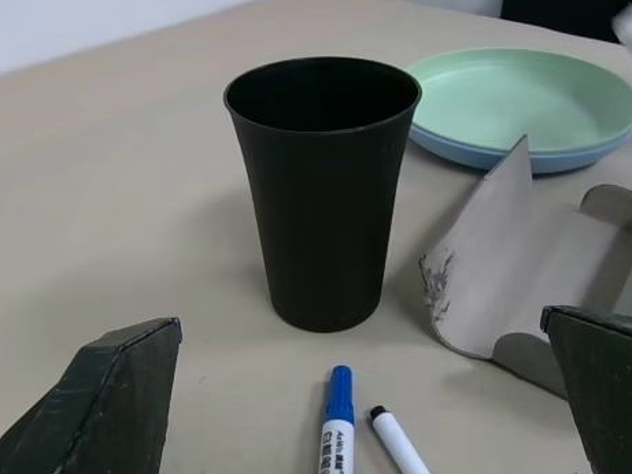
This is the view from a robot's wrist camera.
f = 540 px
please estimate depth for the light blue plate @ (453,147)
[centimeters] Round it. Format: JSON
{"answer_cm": 39}
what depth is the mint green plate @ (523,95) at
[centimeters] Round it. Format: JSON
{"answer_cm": 48}
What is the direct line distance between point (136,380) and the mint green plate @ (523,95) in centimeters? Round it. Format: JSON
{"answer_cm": 47}
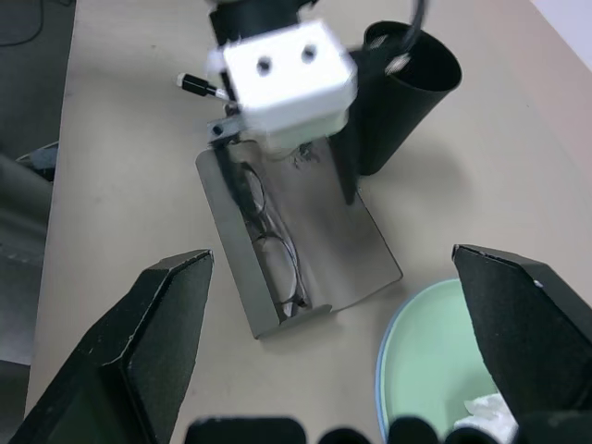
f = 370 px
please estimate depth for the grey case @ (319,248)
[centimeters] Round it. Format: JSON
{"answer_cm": 29}
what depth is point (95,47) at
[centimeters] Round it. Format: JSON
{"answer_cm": 35}
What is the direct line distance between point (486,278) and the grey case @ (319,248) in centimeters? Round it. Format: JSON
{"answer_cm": 20}
